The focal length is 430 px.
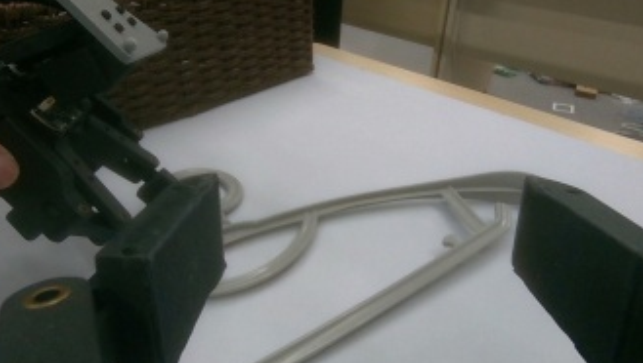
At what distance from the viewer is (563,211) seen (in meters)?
0.085

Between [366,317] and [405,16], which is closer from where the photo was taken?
[366,317]

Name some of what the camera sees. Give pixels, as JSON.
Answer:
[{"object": "hanger", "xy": [385, 200]}]

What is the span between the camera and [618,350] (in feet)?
0.234

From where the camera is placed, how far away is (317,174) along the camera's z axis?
0.350 m

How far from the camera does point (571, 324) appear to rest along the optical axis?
83 millimetres

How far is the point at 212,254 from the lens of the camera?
9.2 cm

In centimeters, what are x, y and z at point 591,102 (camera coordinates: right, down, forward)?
(141.3, -41.5, 217.2)

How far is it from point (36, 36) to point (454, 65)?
1566mm

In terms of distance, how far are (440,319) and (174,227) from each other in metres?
0.195

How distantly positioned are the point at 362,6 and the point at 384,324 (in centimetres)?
165.0

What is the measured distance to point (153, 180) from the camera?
26.2 centimetres

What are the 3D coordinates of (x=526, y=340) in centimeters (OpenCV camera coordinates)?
(10.8, 8.4, 22.2)

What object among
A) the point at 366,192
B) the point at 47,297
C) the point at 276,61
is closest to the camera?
the point at 47,297

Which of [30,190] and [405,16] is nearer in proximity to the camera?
[30,190]

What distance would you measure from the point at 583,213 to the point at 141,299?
81 millimetres

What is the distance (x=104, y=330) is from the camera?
65 millimetres

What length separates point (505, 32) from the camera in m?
1.395
